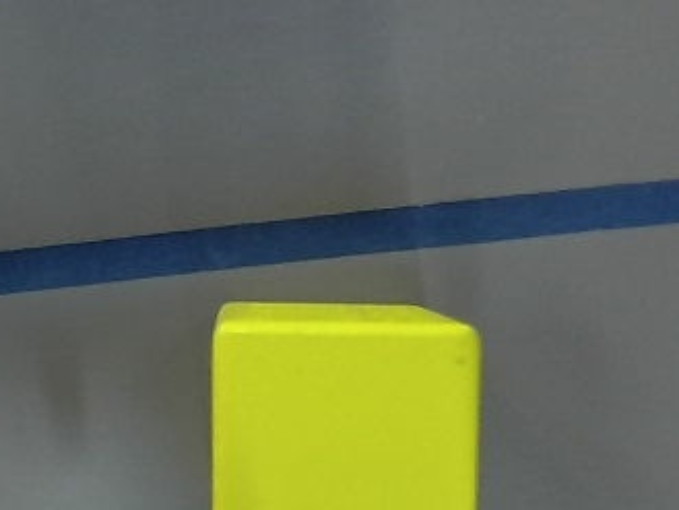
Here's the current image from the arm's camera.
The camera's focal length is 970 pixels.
1. Range to the spot at (593,112), in mm?
238 millimetres.
2. Camera-to-spot at (636,345) range, in mm?
241 millimetres.
3. Could you estimate how much farther the spot at (506,1) is from the camera than the spot at (281,403), in mm?
55 millimetres.
4. Give me the range from the camera to the spot at (151,457). Use mm.
232 millimetres.
